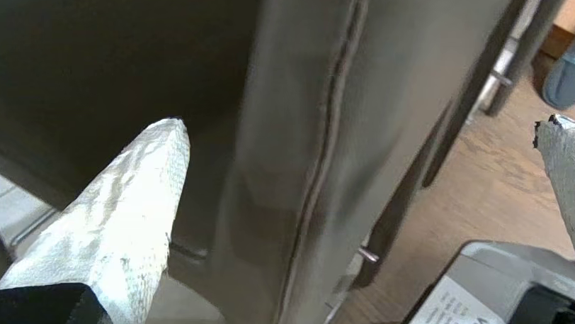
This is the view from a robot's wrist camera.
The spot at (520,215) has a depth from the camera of 100.3 centimeters.
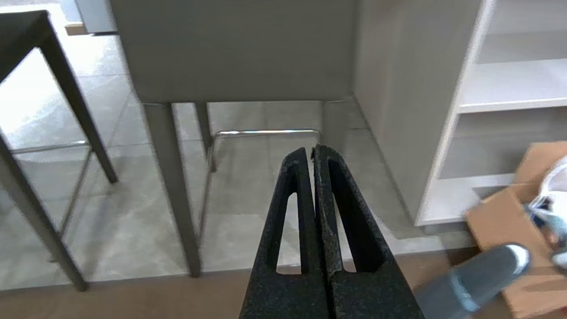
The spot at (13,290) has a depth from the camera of 93.1 centimeters.
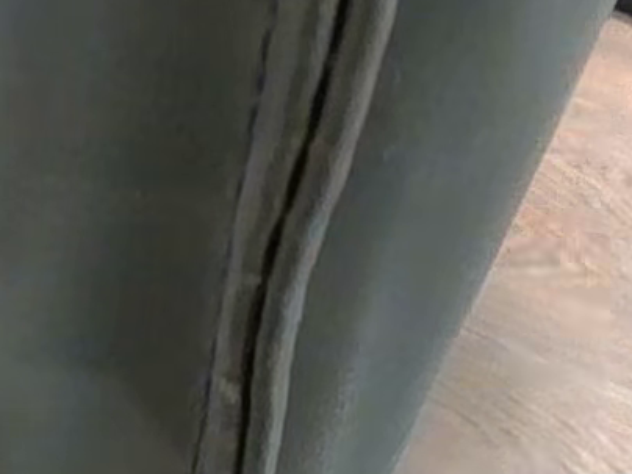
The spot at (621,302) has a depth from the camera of 111.7 centimeters.
